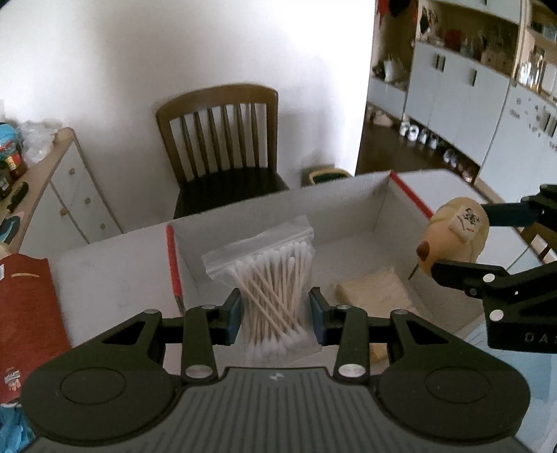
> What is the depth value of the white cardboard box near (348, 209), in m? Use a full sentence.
The camera sees the white cardboard box near (348, 209) at a depth of 0.327 meters.
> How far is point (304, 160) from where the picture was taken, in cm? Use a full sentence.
Relative to the camera, point (304, 160) sits at a depth of 124.9 centimeters.
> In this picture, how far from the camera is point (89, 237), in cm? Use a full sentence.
Point (89, 237) lies at roughly 74.2 centimeters from the camera.
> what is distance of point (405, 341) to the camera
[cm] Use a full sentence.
Point (405, 341) is at a depth of 6.9 centimeters.
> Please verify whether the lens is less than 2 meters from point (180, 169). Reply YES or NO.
YES
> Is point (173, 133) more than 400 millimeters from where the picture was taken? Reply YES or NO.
YES
